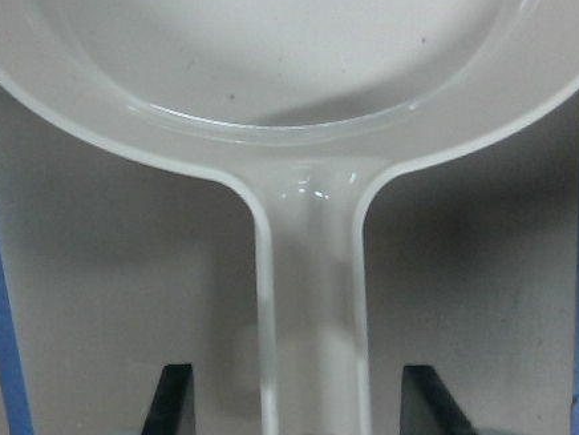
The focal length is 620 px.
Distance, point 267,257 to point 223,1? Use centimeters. ~10.0 centimeters
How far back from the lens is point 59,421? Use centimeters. ~24.9 centimeters
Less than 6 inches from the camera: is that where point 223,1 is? no
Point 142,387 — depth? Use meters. ~0.249 meters
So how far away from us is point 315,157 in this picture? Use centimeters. ~18.1 centimeters
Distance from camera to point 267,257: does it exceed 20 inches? no
